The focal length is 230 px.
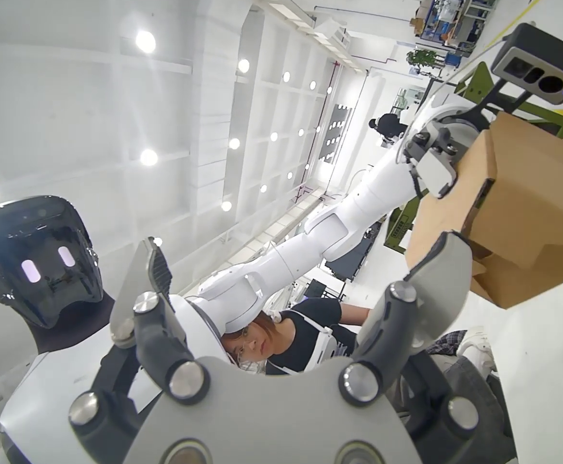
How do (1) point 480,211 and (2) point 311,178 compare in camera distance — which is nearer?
(1) point 480,211

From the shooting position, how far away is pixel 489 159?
0.129 m

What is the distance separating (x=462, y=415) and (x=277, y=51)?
606.0 centimetres

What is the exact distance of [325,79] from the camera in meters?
6.417

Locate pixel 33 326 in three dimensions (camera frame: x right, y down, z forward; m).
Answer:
(-0.407, 0.156, 0.348)

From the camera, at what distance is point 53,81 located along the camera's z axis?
8.236 ft

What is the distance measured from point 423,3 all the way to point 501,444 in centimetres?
581.8

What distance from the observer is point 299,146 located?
6848mm

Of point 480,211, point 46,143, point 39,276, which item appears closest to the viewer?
point 480,211

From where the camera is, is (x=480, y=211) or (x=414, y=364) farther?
(x=480, y=211)

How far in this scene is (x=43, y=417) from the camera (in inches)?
9.15

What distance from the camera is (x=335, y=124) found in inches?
271.69

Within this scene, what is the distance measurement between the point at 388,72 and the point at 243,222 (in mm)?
5518

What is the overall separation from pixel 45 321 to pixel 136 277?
424 mm

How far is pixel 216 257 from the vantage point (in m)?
5.953

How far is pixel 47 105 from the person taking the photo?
256.7 cm

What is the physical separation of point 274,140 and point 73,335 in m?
6.032

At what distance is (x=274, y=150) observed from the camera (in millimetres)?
6111

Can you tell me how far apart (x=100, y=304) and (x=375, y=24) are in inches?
238.93

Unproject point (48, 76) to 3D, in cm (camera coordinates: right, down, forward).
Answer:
(-282.2, -187.9, 245.3)

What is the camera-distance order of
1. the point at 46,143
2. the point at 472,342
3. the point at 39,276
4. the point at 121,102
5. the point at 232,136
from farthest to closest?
the point at 232,136
the point at 121,102
the point at 46,143
the point at 472,342
the point at 39,276

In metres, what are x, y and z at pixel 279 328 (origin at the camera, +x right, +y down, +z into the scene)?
(-0.018, 0.340, 0.812)

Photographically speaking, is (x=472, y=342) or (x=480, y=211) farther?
(x=472, y=342)
